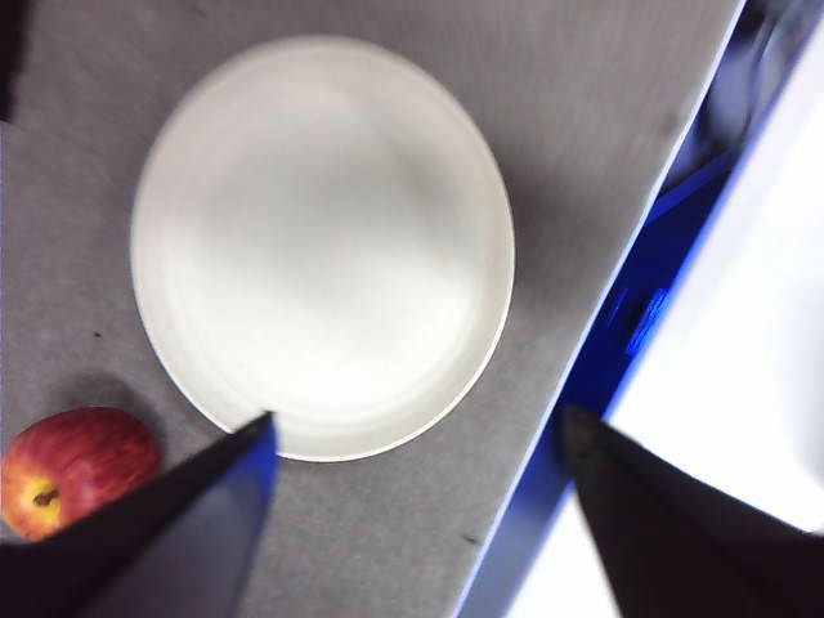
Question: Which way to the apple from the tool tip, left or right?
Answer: left

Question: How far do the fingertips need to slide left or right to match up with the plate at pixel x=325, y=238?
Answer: left: 0.051 m

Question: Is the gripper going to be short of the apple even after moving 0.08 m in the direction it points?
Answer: yes

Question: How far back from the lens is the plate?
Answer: about 0.304 m

